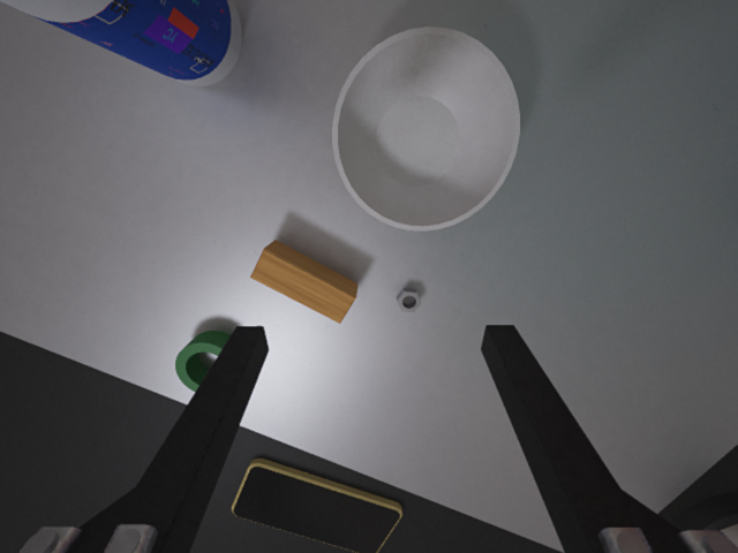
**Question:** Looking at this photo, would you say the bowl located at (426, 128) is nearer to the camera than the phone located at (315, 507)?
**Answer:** Yes.

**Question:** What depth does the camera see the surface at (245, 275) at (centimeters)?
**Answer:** That's 24.0 cm.

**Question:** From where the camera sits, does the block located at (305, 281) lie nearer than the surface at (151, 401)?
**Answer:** Yes.

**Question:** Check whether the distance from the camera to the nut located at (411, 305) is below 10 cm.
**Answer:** No.

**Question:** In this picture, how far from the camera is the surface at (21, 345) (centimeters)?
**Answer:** Roughly 26.1 cm.

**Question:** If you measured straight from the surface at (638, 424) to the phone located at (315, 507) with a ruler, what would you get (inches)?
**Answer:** Looks like 12.0 in.

